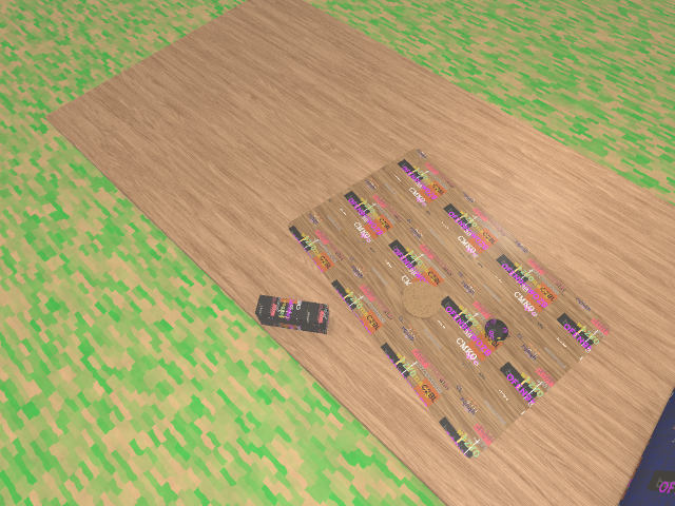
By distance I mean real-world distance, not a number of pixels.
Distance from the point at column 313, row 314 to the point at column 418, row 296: 25.6 centimeters
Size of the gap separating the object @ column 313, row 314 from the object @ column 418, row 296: 16.9 centimeters
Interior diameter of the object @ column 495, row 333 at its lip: 4.8 centimeters
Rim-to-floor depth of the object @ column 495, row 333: 0.8 centimeters
